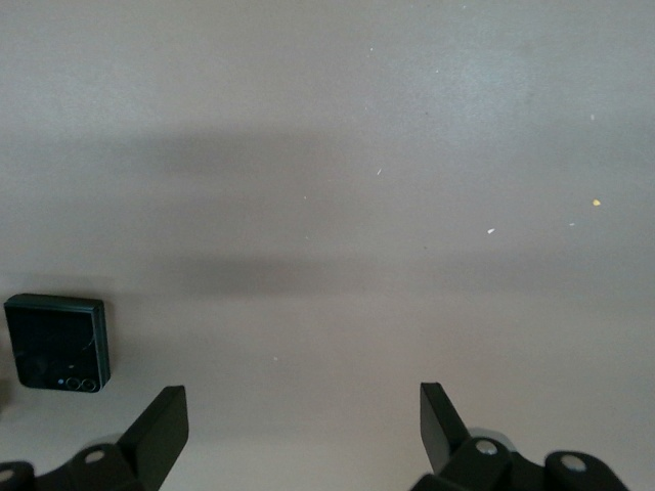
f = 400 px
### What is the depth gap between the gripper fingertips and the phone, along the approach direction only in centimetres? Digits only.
16.0

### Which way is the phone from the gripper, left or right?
left

